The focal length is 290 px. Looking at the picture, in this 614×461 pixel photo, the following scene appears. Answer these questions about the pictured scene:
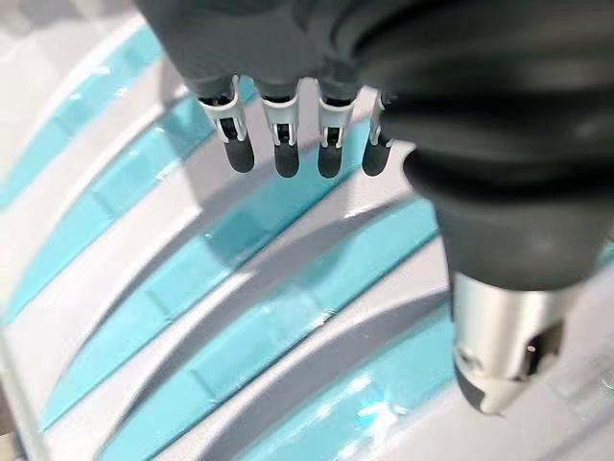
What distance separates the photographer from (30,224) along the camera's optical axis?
0.960 feet

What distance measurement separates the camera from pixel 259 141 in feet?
0.755

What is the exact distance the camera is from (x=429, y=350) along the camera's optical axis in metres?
0.172

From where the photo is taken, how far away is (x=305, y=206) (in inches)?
8.22

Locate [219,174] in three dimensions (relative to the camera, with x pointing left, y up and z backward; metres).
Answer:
(0.066, 0.063, -0.237)

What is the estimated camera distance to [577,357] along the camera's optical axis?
16.0 cm

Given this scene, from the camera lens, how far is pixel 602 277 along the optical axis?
6.45 inches

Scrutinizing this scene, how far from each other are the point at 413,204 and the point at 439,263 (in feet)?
0.134

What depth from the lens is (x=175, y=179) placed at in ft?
0.817

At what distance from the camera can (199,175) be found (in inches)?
9.55

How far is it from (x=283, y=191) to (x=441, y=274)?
12.0 centimetres

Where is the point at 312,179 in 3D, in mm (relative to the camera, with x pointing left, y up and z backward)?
(-8, 54, -212)

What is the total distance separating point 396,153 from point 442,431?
17.0 centimetres

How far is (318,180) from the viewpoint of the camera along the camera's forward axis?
21.0cm

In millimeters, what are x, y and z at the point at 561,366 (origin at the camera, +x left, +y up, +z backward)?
(-140, -61, -161)
